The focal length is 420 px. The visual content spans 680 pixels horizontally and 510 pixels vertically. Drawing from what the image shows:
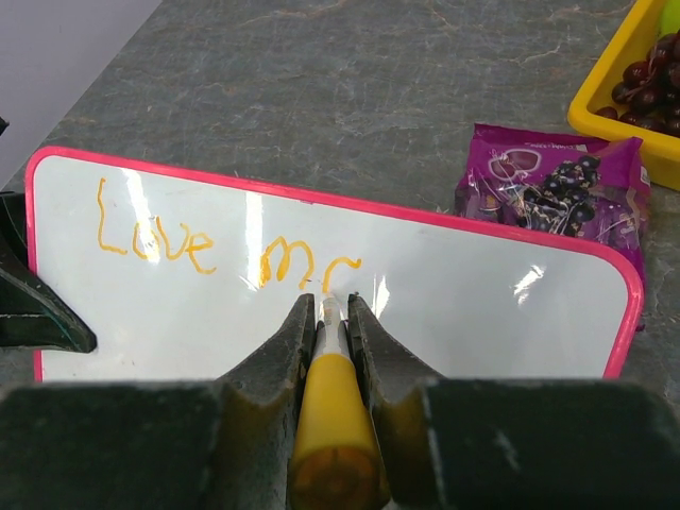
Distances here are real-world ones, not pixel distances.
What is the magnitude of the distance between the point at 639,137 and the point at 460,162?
0.149 meters

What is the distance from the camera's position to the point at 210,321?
0.244 m

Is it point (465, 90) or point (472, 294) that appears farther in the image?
point (465, 90)

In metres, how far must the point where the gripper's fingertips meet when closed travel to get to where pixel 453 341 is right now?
0.084

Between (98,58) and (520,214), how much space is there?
74.2 centimetres

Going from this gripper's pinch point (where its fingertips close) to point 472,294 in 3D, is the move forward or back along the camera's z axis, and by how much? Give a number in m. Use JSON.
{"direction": "forward", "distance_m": 0.048}

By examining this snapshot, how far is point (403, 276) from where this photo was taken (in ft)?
0.672

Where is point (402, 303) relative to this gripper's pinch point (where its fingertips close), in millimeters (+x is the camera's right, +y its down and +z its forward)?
(34, 6, 59)

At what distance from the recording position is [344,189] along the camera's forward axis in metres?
0.435

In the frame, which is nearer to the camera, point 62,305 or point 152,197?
point 152,197

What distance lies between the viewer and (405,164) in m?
0.429

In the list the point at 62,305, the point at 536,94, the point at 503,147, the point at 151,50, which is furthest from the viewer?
the point at 151,50

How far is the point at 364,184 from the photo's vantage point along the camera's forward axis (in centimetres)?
43.1

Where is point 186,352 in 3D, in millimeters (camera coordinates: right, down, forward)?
(-93, 59, 255)

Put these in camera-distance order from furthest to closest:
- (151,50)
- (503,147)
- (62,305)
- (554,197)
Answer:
(151,50)
(503,147)
(554,197)
(62,305)

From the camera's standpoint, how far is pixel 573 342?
0.187m

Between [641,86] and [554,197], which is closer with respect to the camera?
[554,197]

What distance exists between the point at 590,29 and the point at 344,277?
430 mm

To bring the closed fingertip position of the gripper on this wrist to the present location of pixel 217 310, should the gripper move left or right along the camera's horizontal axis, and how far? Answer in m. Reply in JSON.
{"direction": "left", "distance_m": 0.068}

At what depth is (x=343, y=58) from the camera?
0.517 metres

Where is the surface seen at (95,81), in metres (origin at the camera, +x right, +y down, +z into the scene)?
(-0.382, -0.274, 0.645)

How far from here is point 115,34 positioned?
0.713 metres

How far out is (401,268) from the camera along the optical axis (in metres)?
0.204

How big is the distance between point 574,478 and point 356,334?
0.259 ft

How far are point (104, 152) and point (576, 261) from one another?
1.938 feet

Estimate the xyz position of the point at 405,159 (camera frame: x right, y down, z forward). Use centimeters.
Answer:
(7.0, -9.9, 43.0)

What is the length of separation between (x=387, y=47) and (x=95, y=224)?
1.324 ft
